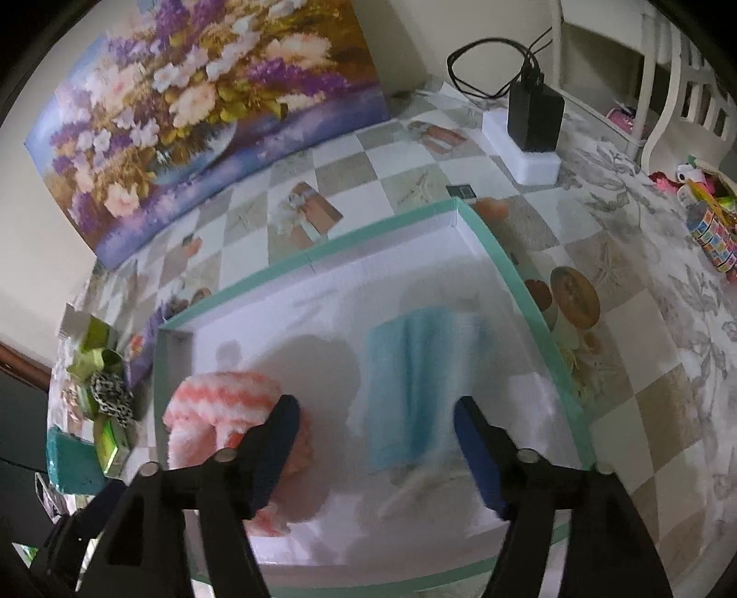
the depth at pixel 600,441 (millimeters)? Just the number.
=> 129
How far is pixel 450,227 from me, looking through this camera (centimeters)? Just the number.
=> 21.0
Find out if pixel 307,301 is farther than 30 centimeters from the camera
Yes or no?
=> No.
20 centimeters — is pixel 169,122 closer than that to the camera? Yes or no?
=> No.
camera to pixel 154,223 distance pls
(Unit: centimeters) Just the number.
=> 34.8
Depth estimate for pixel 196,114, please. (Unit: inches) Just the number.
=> 9.7
